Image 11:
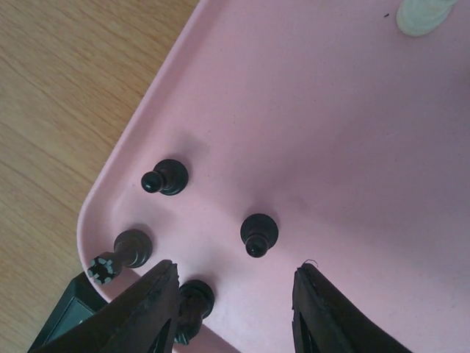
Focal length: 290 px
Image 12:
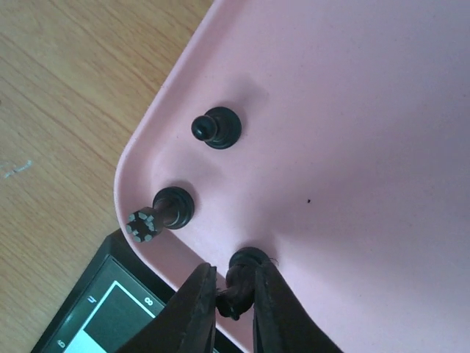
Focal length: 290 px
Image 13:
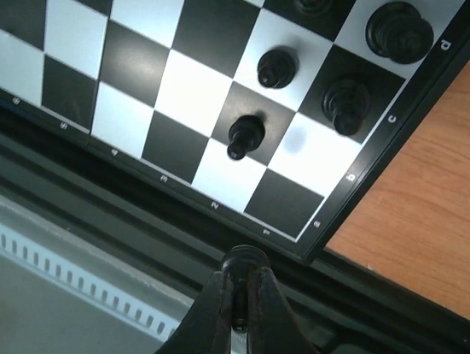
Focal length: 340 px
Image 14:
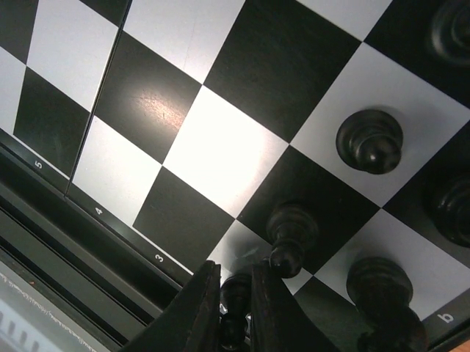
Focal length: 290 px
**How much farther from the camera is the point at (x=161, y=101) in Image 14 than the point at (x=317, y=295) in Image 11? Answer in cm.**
2.2 cm

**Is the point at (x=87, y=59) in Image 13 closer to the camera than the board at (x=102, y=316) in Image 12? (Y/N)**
N

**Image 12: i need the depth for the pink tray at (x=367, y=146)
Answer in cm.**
roughly 9.9 cm

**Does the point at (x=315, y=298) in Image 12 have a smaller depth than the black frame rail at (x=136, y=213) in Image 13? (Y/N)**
Y

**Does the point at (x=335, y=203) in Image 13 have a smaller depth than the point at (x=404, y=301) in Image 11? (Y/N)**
N

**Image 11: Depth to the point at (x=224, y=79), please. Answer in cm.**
roughly 11.9 cm

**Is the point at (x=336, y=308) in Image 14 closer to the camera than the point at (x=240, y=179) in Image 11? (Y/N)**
Y

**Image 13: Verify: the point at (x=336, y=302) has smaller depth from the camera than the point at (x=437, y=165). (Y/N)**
N

